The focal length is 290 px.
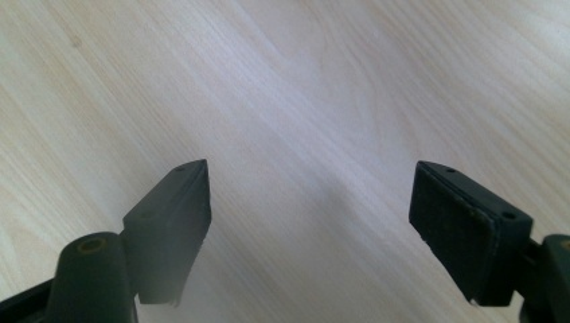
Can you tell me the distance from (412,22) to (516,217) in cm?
13.6

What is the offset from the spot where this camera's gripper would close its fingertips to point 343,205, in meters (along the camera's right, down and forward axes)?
(0.022, 0.016, 0.040)

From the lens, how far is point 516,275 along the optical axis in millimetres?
68

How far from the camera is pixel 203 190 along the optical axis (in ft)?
0.304

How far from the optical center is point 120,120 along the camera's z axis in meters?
0.151

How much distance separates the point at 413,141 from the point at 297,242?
82mm

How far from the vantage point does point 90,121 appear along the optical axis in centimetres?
15.0

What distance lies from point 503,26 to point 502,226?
0.158 meters

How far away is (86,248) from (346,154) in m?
0.121

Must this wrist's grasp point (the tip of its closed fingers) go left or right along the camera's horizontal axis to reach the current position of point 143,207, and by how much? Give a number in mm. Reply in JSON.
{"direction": "left", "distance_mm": 43}

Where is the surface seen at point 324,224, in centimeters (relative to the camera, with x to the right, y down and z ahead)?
(2.1, 3.2, 15.1)

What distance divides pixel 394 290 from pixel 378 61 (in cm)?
12.2

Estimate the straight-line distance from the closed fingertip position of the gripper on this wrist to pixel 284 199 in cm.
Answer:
4.2

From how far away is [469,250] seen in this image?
0.239 feet

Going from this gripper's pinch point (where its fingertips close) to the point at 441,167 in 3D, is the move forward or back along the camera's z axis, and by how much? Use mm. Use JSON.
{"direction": "back", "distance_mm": 22}

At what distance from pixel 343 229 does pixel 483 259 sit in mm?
85

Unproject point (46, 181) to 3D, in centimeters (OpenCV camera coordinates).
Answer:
(-12.0, 1.0, 14.6)

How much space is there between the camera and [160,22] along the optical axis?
0.157 metres

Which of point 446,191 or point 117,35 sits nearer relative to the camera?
point 446,191

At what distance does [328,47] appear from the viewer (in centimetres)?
16.0

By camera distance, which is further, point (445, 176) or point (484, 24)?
point (484, 24)

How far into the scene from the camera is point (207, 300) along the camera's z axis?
0.145 metres

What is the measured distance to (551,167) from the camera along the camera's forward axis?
159 millimetres

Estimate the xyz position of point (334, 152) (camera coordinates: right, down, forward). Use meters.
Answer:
(0.026, -0.004, 0.154)
